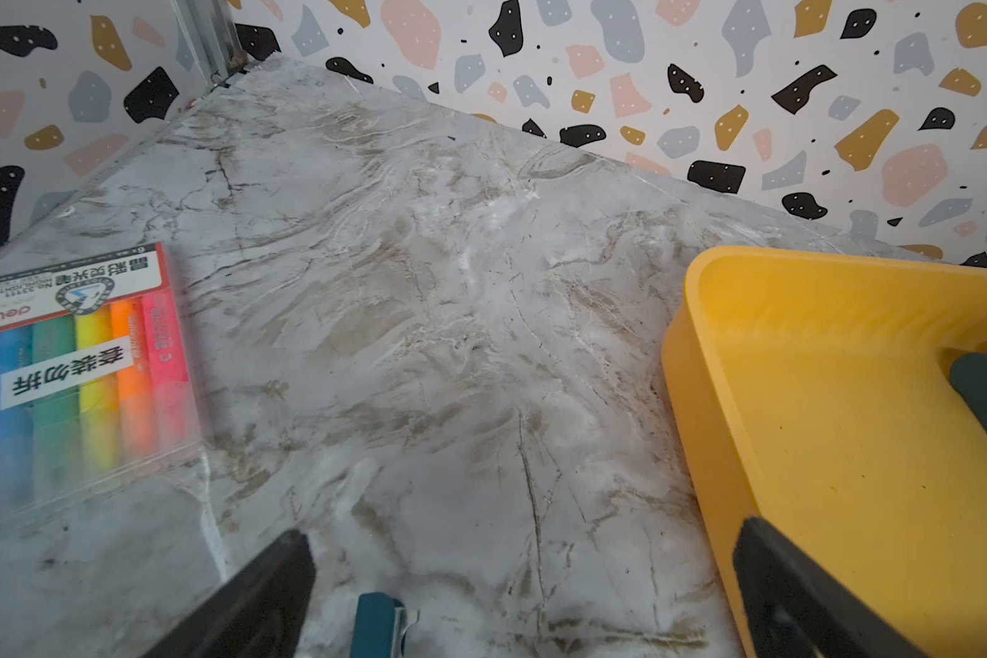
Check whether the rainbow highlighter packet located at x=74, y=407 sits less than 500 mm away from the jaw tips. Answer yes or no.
Yes
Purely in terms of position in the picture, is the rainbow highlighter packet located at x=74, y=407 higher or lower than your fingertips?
Higher
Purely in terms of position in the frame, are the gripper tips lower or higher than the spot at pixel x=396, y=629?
Higher
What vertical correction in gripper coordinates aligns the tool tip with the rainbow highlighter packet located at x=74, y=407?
Down: 39 mm
